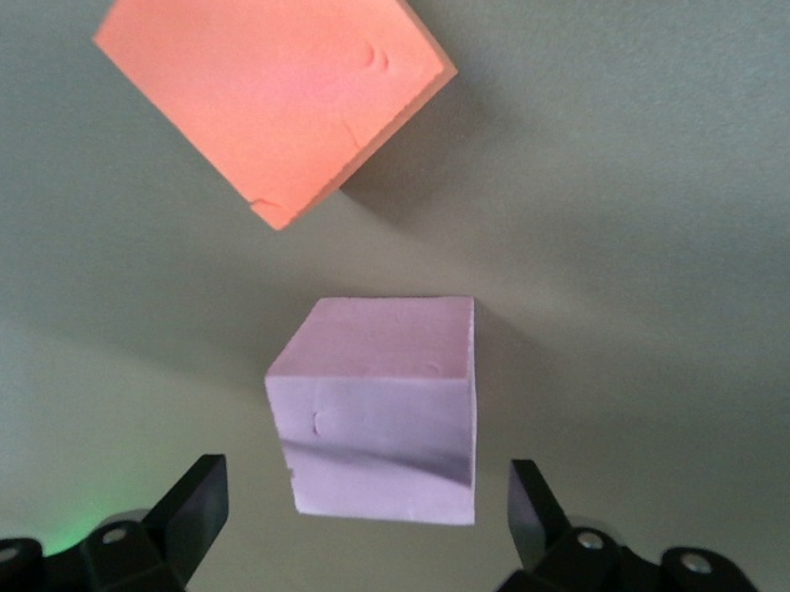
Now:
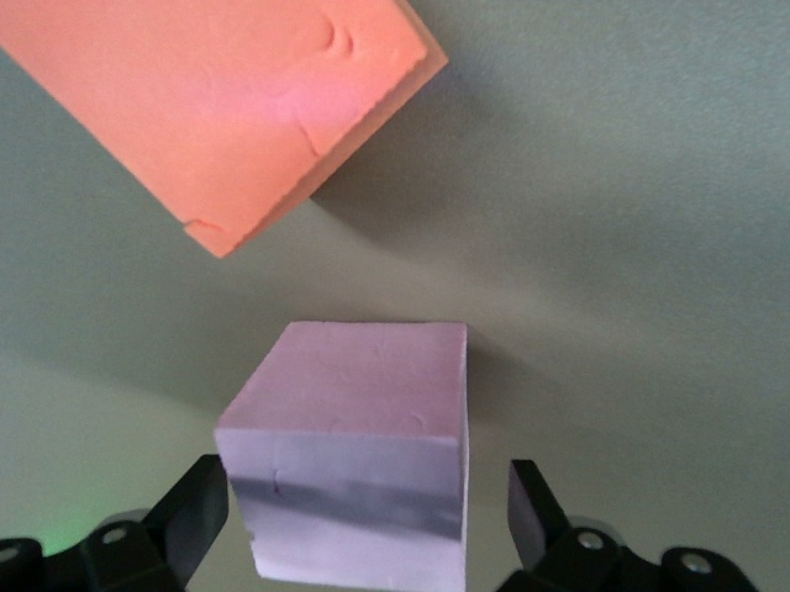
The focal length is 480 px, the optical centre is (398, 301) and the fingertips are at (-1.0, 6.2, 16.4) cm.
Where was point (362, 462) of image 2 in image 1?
[388, 402]
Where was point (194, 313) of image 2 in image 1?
[236, 293]
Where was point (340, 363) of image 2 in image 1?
[366, 328]
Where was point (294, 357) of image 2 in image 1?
[326, 324]
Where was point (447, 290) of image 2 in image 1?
[457, 268]
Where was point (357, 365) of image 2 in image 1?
[381, 329]
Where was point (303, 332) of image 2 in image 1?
[332, 305]
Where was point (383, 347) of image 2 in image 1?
[402, 315]
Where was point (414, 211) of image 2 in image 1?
[428, 199]
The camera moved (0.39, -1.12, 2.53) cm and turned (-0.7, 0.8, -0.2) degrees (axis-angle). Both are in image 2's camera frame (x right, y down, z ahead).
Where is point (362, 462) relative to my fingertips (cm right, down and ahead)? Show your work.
In image 1: (388, 402)
Lens distortion: small
Corrected for the turn = (388, 402) rotated by (0.7, -0.8, 0.2) degrees = (381, 396)
Parallax in y = 396 - 462 = -66 px
Pixels from centre = 396 - 301 = 95 px
Depth = (focal length * move down - pixels from centre * move ahead) / parallax = (480 * (-1.12) - 95 * 2.53) / (-66) = (-537.6 - 240.35) / (-66) = -777.95 / (-66) = 11.8 cm
Right of the camera = (x - centre x) * depth / focal length = (362 - 398) * 11.8 / 480 = -0.9 cm
Down from the camera = (y - centre y) * depth / focal length = (462 - 301) * 11.8 / 480 = 4.0 cm
Offset = (right, down, depth) - fingertips = (-0.9, 4.0, 11.8) - (-1.0, 6.2, 16.4) = (0.1, -2.2, -4.6) cm
Between the fingers? no
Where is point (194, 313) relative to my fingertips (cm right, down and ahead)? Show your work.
In image 1: (236, 293)
Lens distortion: small
Corrected for the turn = (236, 293) rotated by (0.7, -0.8, 0.2) degrees = (228, 286)
Parallax in x = 228 - 194 = 34 px
Pixels from centre = 228 - 398 = -170 px
Depth = (focal length * move right - pixels from centre * move ahead) / parallax = (480 * 0.39 - (-170) * 2.53) / 34 = (187.2 - (-430.1)) / 34 = 617.3 / 34 = 18.2 cm
Right of the camera = (x - centre x) * depth / focal length = (194 - 398) * 18.2 / 480 = -7.7 cm
Down from the camera = (y - centre y) * depth / focal length = (313 - 301) * 18.2 / 480 = 0.5 cm
Offset = (right, down, depth) - fingertips = (-7.7, 0.5, 18.2) - (-1.0, 6.2, 16.4) = (-6.7, -5.7, 1.8) cm
Between the fingers? no
